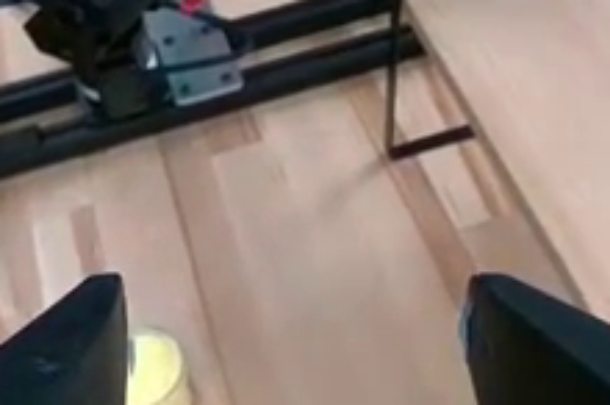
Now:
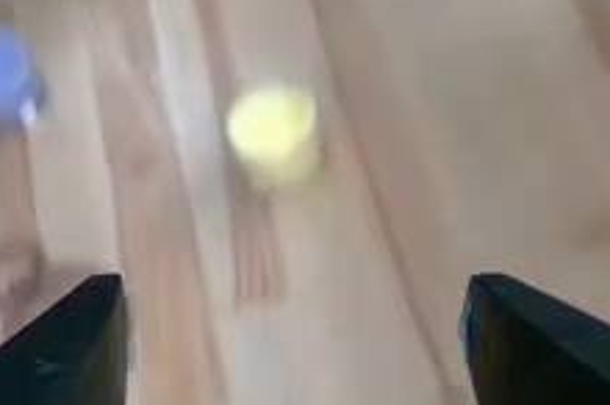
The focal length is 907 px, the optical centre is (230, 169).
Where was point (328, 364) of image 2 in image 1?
out of view
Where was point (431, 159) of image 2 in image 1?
[295, 400]
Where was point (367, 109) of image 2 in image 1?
[236, 351]
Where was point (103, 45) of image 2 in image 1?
out of view
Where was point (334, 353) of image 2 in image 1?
out of view
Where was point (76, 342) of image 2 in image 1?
on the gripper
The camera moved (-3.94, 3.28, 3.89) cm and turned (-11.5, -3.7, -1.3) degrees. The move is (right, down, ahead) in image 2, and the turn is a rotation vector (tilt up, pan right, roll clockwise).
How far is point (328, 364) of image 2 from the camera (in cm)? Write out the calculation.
In image 1: out of view, so can't triangulate
Estimated depth ≈ 44.6 cm
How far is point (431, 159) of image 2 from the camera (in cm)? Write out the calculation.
In image 1: (295, 400)
Lens distortion: small
Corrected for the turn = (295, 400) rotated by (11.5, 3.7, 1.3) degrees = (348, 216)
Parallax in x = 348 - 431 = -83 px
Pixels from centre = 348 - 230 = 118 px
Depth = (focal length * move right - pixels from centre * move ahead) / parallax = (907 * (-3.94) - 118 * 3.89) / (-83) = (-3573.58 - 459.02) / (-83) = -4032.6 / (-83) = 48.6 cm
